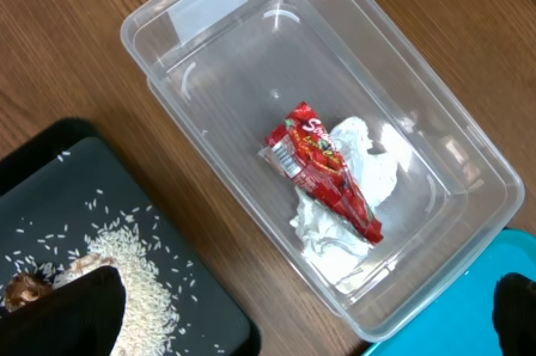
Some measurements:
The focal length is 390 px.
<question>lateral offset of the red wrapper from the gripper fingers?</question>
<answer>0.007 m to the left</answer>
<question>Left or right: where is the black tray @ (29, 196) relative to the jaws?</question>
<answer>left</answer>
<question>What is the depth gap between the gripper fingertips and the black tray, along the approach direction only?</question>
<answer>0.231 m</answer>
